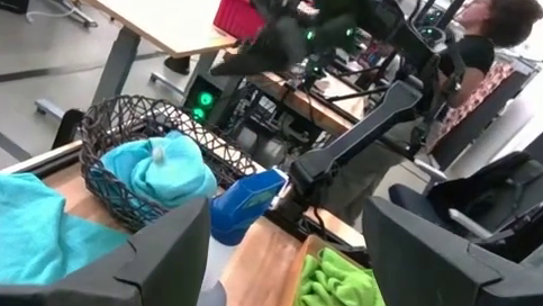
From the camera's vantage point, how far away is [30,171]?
0.53m

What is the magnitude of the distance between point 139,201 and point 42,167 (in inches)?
7.02

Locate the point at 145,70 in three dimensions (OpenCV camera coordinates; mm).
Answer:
(-1186, -778, 3373)

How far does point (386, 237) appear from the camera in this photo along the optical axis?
92 millimetres

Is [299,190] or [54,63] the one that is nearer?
[299,190]

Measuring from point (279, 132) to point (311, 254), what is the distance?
97.27 inches

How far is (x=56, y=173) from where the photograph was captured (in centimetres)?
57.0

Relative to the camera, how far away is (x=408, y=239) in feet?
0.27

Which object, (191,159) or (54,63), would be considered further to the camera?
(54,63)

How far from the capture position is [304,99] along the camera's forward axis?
1.83 meters

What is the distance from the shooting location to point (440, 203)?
2.28 metres

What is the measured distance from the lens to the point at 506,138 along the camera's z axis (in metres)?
4.48

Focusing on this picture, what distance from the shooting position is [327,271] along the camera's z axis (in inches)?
23.66

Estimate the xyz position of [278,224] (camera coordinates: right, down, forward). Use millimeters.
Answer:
(14, 154, 790)

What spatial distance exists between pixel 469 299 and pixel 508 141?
5.22m

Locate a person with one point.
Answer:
[490,24]

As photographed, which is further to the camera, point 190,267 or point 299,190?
point 299,190

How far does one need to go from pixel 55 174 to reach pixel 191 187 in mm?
229
